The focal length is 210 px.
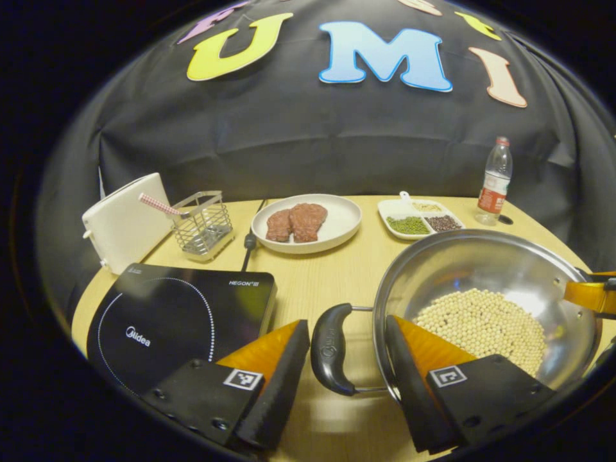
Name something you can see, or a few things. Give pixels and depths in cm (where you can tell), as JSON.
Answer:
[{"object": "steel pot", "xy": [482, 263], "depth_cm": 18.0}, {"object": "black induction cooktop", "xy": [168, 314]}, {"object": "white toaster", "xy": [123, 221]}, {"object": "wire basket", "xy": [203, 221]}]

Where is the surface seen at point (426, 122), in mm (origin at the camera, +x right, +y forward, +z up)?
(297, 402, 331)

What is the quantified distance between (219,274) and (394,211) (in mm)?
355

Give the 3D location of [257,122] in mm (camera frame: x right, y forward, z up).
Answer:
(-145, 461, 322)

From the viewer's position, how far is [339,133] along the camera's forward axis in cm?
46.2

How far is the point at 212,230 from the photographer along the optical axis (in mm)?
351

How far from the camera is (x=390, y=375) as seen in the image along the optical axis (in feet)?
0.280

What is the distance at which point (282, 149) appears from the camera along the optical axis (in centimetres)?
50.2

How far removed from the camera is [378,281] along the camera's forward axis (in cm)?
25.9

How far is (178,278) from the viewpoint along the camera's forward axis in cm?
21.8

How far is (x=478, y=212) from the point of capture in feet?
1.137

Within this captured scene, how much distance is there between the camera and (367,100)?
1.315 ft

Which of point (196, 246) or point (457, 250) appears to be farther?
point (196, 246)

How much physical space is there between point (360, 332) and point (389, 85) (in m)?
0.596

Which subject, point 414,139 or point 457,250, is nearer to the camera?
point 457,250

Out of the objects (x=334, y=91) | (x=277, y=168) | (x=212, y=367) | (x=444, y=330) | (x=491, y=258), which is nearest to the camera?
(x=212, y=367)

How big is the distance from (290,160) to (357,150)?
17.8cm

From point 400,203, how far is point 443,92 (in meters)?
0.402
